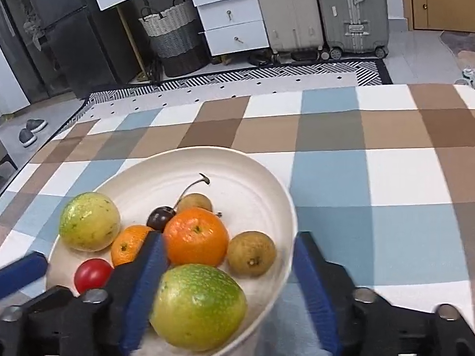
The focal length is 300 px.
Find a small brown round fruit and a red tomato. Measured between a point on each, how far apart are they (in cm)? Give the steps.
Small brown round fruit: at (251, 254), depth ≈ 17.0 cm
Red tomato: at (92, 273), depth ≈ 18.3 cm
Gap across the image ≈ 11.1 cm
Depth gap = 18.3 - 17.0 = 1.3 cm
Total distance = √(gap across the image² + depth gap²) = √(11.1² + 1.3²) = 11.2 cm
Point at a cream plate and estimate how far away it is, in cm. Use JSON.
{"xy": [254, 201], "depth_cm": 22.5}
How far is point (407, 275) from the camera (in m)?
0.15
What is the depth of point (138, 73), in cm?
208.2
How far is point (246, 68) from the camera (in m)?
1.64
